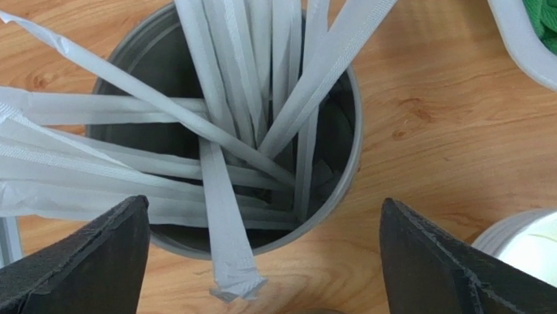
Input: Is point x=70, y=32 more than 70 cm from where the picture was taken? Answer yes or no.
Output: No
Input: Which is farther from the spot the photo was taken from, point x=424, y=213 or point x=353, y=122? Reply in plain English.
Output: Seen from the camera, of point x=424, y=213 and point x=353, y=122 the further one is point x=424, y=213.
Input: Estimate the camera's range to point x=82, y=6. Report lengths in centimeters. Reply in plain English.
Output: From where the picture was taken, point x=82, y=6 is about 38.1 cm away.
